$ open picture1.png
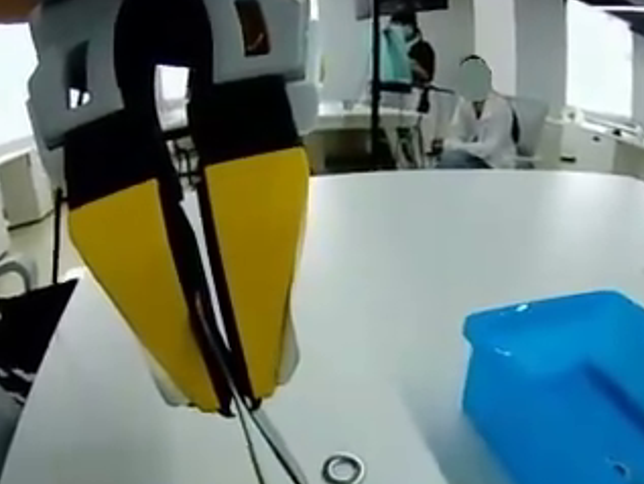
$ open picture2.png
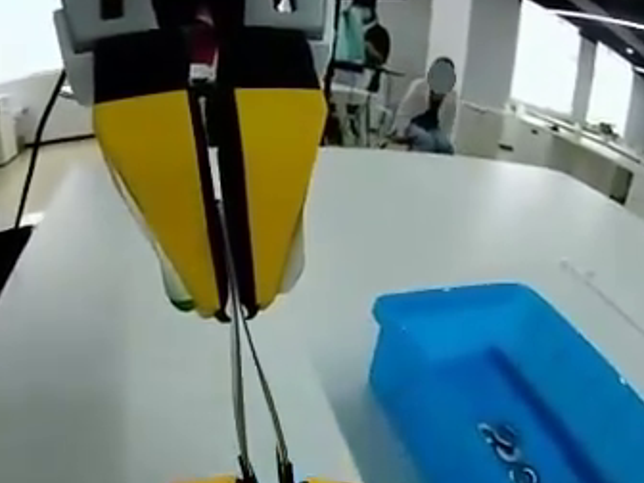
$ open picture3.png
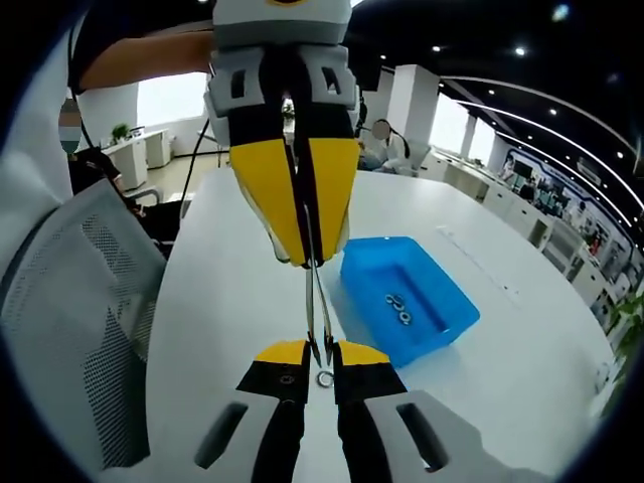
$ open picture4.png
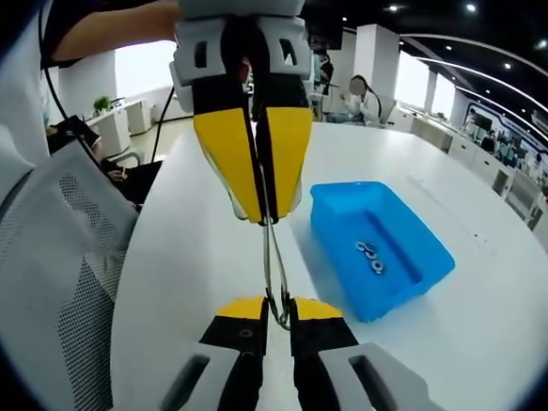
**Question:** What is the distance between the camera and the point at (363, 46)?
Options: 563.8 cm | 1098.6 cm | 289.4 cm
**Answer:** 289.4 cm

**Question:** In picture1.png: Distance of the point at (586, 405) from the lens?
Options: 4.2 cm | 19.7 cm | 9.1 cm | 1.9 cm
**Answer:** 19.7 cm

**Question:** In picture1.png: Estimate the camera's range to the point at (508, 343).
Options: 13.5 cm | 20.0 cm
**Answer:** 20.0 cm

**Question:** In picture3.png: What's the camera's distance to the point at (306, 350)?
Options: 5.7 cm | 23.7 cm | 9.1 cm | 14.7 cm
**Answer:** 9.1 cm

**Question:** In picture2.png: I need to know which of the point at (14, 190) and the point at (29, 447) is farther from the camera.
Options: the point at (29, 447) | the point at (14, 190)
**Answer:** the point at (14, 190)

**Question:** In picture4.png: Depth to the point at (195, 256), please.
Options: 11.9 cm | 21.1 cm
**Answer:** 21.1 cm

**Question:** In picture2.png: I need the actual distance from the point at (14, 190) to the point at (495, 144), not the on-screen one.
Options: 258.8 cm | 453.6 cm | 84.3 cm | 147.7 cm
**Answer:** 453.6 cm

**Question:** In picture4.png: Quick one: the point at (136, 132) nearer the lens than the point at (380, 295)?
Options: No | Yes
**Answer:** No

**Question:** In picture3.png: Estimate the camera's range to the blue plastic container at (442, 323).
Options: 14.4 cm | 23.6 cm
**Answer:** 23.6 cm

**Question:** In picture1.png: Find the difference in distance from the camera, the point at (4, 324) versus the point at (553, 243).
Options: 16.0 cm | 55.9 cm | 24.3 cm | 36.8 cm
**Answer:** 24.3 cm

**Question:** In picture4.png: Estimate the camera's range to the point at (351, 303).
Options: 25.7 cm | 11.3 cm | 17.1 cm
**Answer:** 17.1 cm

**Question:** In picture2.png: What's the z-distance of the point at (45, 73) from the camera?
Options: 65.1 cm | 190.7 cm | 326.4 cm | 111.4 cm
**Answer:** 326.4 cm

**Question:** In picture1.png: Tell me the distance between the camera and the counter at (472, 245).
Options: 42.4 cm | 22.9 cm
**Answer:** 42.4 cm

